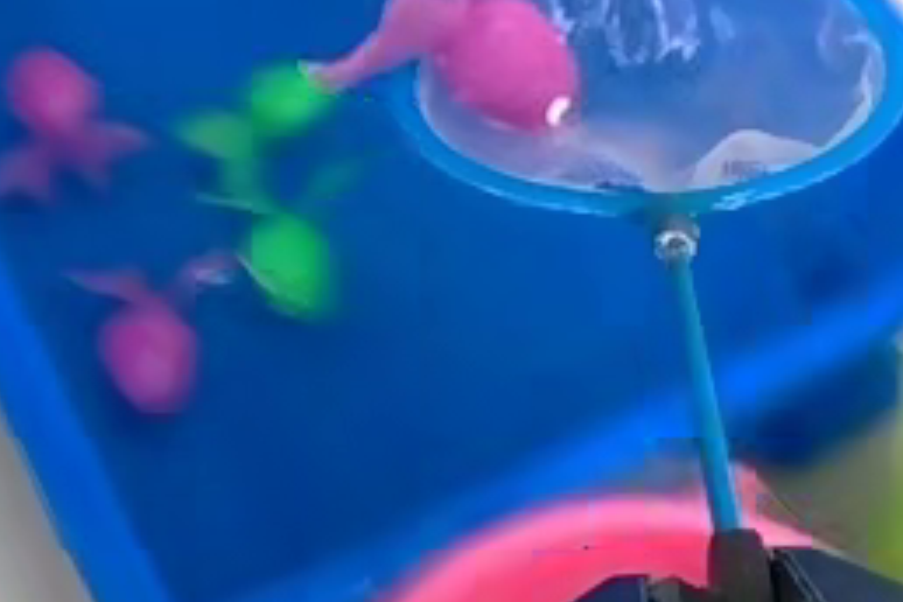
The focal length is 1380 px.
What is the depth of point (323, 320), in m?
0.294
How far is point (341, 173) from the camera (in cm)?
30.8
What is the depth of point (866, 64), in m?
0.207
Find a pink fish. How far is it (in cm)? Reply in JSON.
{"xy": [50, 92], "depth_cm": 30.0}
